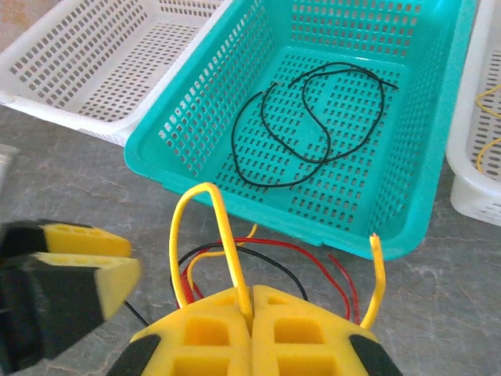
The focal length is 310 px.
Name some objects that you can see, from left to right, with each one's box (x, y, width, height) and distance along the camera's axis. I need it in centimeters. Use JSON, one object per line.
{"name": "white plastic basket", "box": [0, 0, 231, 146], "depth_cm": 49.9}
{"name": "teal plastic basket", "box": [124, 0, 351, 259], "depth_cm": 29.9}
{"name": "black wire", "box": [178, 243, 130, 59], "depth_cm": 31.4}
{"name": "black wire", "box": [231, 62, 167, 126], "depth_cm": 43.8}
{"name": "white plastic basket", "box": [447, 0, 54, 226], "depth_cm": 24.7}

